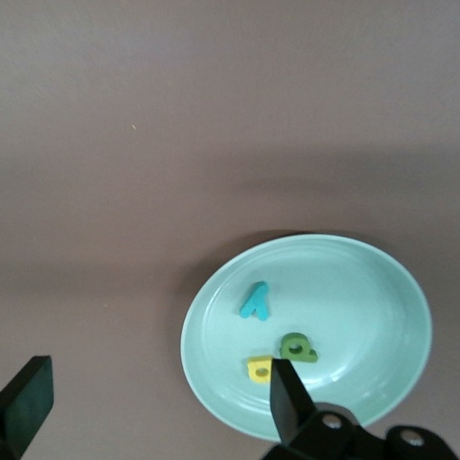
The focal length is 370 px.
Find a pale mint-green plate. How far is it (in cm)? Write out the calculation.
Position in the image: (341, 292)
Edges: (182, 355), (428, 313)
Span in the image = sqrt((428 - 182)^2 + (355 - 313)^2) = 250 px
Physical span ≈ 19.6 cm
Depth = focal length * physical span / span in the image = 370 * 19.6 / 250 = 29.0 cm
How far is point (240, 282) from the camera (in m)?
0.304
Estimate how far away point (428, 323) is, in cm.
28.5
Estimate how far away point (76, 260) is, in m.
0.312
